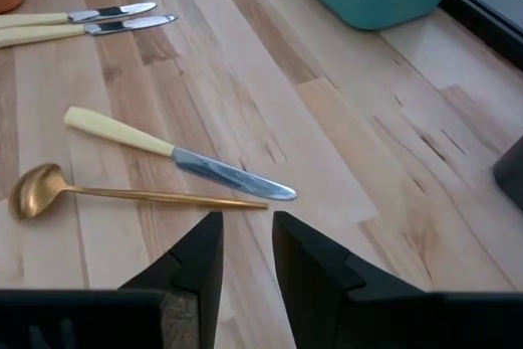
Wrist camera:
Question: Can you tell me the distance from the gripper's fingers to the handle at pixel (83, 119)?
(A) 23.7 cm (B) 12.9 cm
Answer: (A) 23.7 cm

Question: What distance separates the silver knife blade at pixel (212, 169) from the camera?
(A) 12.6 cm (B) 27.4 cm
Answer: (B) 27.4 cm

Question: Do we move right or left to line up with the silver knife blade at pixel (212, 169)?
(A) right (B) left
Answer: (B) left

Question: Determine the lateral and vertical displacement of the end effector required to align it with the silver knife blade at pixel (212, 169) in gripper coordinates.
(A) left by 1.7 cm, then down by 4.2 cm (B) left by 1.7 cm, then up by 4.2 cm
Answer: (A) left by 1.7 cm, then down by 4.2 cm

